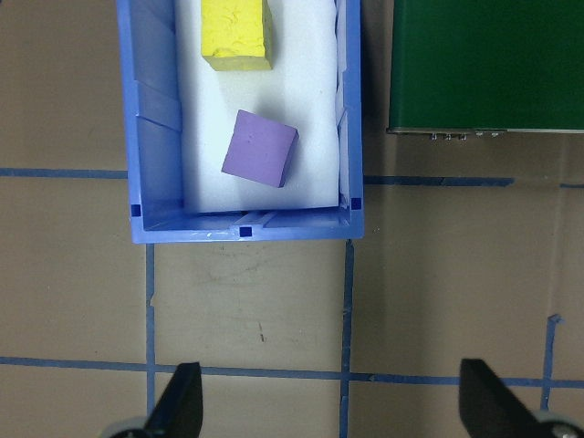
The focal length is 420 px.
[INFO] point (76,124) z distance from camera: 0.50 m.
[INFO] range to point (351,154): 0.35 m.
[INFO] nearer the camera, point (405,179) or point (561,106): Point (561,106).
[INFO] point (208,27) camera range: 0.40 m.
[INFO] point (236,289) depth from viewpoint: 0.50 m.
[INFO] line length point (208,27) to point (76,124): 0.22 m.
